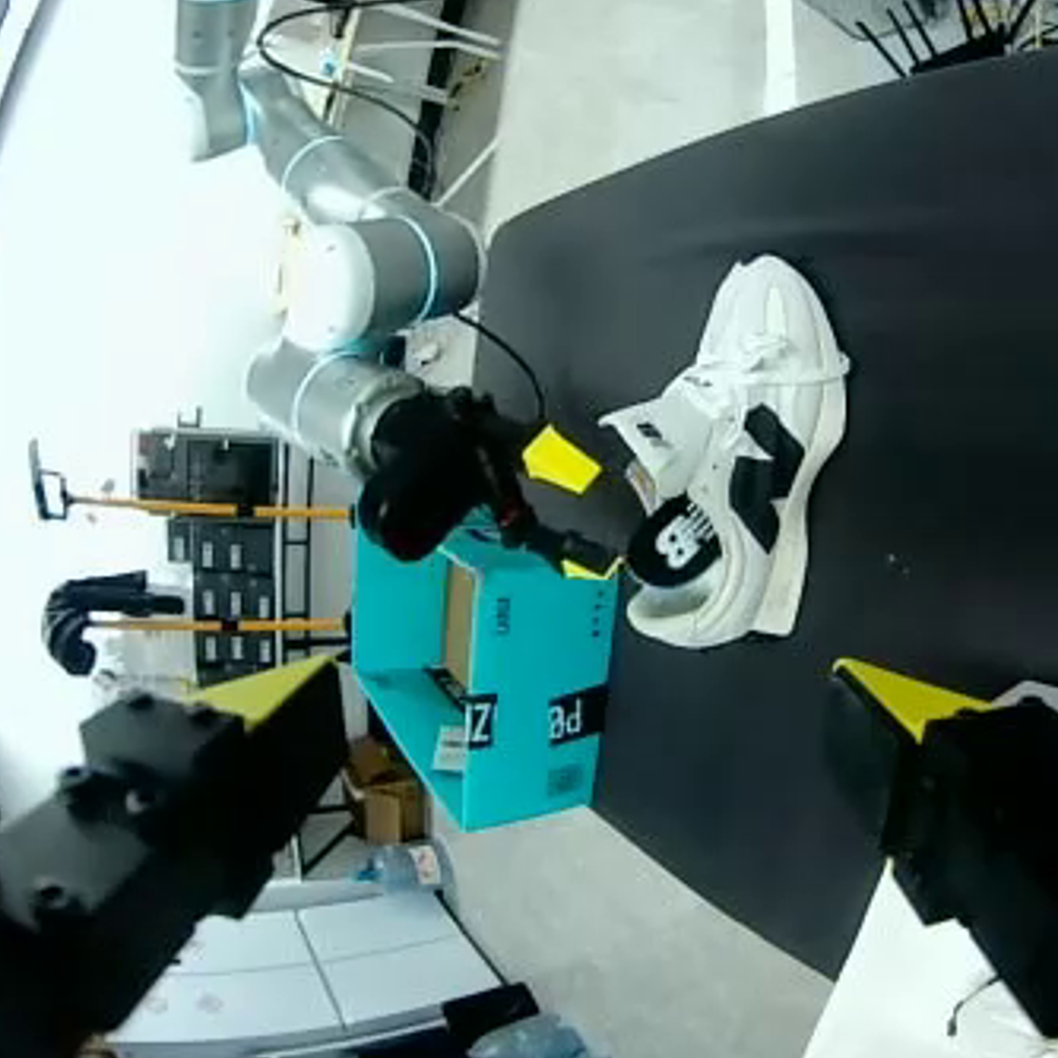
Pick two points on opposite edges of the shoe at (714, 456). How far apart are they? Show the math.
Physical span ≈ 27.7 cm
Edges: (668, 640), (765, 259)
Apparent span = √((765 − 668)² + (640 − 259)²) = 393 px
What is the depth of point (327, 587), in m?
3.28
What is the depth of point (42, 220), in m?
2.32
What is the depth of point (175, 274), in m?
2.75
